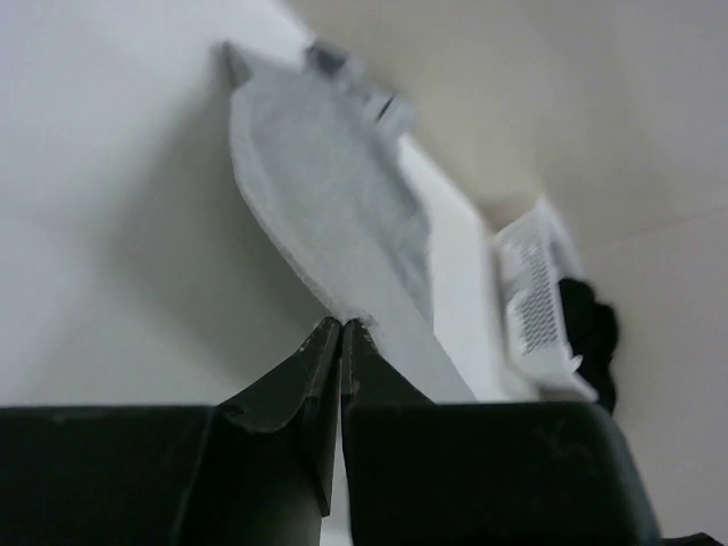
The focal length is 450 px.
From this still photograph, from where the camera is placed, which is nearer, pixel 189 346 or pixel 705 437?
pixel 189 346

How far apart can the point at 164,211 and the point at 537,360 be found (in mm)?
625

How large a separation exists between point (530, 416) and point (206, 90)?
0.417m

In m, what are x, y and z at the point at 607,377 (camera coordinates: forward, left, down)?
(0.815, -0.468, 0.181)

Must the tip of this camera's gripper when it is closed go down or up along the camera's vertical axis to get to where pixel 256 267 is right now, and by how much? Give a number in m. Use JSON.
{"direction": "up", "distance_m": 0.026}

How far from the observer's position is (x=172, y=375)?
0.293m

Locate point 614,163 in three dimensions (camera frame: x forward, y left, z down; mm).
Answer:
(732, -432, -193)

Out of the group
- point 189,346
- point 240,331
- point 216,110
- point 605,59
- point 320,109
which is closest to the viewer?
point 189,346

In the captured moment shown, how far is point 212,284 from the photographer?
0.337m

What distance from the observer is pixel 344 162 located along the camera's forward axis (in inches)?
19.54

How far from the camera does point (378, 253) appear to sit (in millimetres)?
487

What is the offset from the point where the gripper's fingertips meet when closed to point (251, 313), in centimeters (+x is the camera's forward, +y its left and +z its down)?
(20.9, 7.9, 1.1)

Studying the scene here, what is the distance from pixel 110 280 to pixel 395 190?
0.373 metres

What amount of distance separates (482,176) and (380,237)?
0.367 m

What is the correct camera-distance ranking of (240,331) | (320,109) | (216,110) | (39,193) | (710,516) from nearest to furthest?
(39,193), (240,331), (216,110), (320,109), (710,516)

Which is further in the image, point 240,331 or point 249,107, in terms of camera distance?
point 249,107

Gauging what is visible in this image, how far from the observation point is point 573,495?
0.030m

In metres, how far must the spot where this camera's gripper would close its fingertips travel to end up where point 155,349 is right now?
0.191

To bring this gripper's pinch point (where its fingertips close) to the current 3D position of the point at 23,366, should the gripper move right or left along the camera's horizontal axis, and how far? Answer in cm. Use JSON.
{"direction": "left", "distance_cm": 17.0}

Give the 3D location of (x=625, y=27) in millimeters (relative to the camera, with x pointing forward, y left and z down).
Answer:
(528, -324, -303)

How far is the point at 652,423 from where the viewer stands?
2.546 ft

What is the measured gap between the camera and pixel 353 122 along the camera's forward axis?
544 mm

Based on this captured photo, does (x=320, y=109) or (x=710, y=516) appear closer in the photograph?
(x=320, y=109)

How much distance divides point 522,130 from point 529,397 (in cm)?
46.7

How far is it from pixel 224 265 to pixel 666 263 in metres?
0.871

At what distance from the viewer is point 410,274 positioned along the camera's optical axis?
55.1 centimetres

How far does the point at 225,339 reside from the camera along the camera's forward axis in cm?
33.4
